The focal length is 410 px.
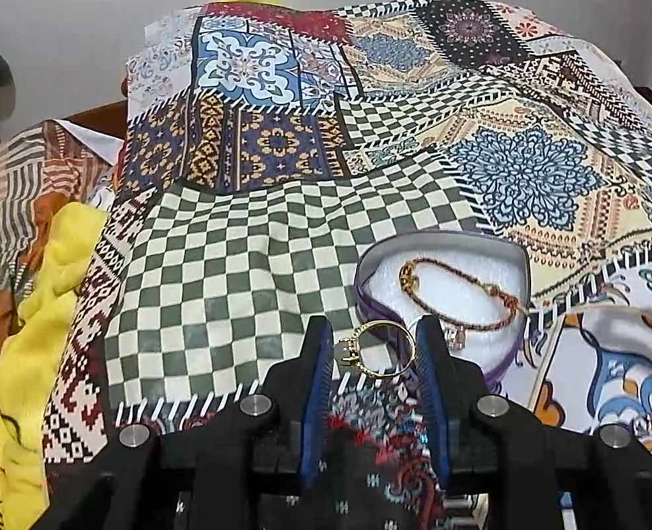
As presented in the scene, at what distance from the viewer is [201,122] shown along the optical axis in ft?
1.20

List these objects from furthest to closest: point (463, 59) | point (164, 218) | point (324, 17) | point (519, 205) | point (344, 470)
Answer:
point (324, 17) > point (463, 59) > point (164, 218) > point (519, 205) > point (344, 470)

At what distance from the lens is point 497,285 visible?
0.22 metres

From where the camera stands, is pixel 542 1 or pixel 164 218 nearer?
pixel 164 218

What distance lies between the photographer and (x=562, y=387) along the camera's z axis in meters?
0.17

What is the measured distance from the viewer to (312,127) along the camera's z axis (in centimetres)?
41.7

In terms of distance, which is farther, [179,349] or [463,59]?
[463,59]

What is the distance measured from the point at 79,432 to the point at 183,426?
3.14 inches

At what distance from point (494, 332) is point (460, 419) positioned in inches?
5.11

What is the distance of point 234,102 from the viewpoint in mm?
405

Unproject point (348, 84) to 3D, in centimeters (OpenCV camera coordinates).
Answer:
(2.5, -23.0, 48.5)

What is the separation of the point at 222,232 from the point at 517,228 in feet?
0.68

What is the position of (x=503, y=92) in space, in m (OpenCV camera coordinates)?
(0.191, -0.187, 0.384)

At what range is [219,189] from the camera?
343mm

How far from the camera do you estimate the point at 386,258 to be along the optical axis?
0.23 metres

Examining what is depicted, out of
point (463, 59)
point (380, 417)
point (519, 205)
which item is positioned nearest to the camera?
point (380, 417)

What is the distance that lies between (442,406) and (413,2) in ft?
2.64

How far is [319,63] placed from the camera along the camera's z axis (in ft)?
1.63

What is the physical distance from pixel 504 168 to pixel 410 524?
27.3cm

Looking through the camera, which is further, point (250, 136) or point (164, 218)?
point (250, 136)

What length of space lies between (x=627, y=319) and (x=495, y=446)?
0.17m

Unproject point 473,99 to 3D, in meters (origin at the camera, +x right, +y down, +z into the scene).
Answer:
(0.156, -0.178, 0.390)

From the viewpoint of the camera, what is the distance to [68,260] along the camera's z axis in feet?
1.17
